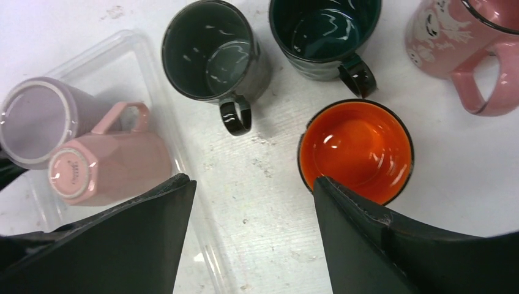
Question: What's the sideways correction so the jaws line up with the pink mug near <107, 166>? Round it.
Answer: left by 14 centimeters

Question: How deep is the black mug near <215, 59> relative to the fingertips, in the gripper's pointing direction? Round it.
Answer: 20 centimeters

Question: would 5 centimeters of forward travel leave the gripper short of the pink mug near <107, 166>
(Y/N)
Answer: Y

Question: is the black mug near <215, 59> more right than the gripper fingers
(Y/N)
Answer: N

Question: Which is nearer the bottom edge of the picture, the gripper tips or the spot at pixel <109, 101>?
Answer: the gripper tips

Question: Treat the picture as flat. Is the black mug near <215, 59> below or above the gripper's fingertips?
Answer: above

